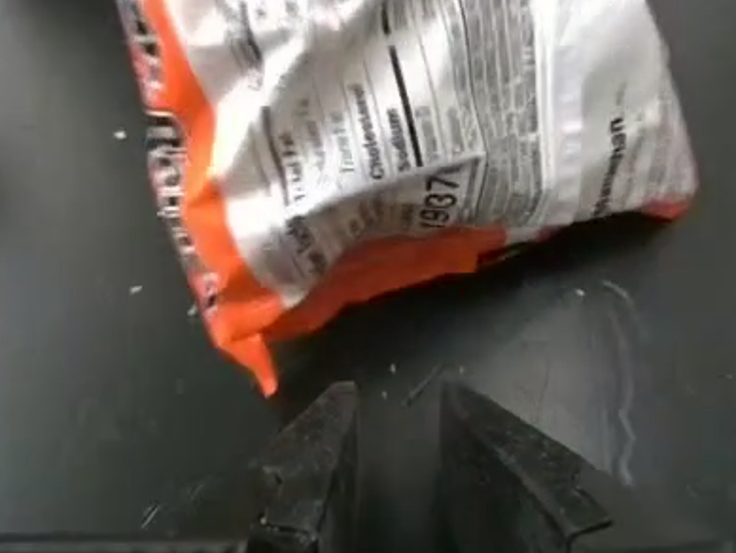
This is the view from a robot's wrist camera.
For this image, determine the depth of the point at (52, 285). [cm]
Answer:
15.5
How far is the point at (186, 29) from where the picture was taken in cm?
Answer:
9.5
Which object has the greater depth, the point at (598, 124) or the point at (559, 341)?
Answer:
point at (559, 341)
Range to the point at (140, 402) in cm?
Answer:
14.0
